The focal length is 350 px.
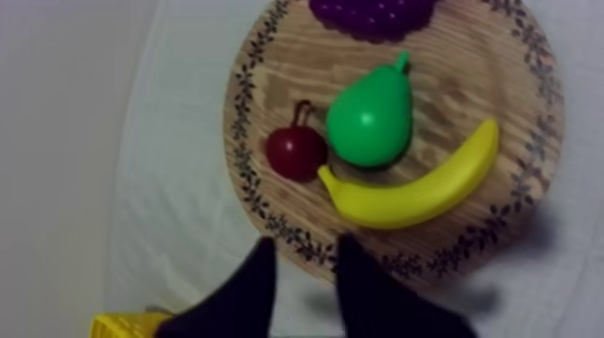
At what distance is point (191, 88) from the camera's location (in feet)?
1.384

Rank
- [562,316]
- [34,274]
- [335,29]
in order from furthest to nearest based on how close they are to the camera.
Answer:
[34,274] > [335,29] > [562,316]

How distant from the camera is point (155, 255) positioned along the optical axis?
45.3cm

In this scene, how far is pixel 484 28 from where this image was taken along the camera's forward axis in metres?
0.256

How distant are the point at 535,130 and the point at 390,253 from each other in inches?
6.37

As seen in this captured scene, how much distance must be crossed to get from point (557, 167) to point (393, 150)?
14.4 centimetres

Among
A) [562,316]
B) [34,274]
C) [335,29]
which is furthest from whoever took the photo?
[34,274]

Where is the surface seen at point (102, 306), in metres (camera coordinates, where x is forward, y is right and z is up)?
(0.522, -0.364, -0.246)

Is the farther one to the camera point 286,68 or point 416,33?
point 286,68

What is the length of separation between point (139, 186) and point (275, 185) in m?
0.243

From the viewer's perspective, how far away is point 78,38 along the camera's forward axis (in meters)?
0.382

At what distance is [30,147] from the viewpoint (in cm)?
36.5

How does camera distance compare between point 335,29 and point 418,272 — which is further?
point 335,29

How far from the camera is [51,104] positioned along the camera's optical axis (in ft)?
1.239

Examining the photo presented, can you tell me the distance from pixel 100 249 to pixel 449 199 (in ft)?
1.741

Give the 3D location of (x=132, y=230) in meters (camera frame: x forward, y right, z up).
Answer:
(0.478, -0.256, -0.089)

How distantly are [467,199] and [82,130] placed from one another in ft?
1.617

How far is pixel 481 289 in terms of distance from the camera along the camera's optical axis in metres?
0.257

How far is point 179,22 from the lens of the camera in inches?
17.37

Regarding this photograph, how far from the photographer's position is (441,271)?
0.265 m

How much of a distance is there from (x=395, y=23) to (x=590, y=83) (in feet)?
0.601

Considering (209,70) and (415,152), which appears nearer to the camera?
(415,152)

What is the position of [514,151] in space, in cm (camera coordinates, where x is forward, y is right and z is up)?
(24.2, 17.1, 1.6)
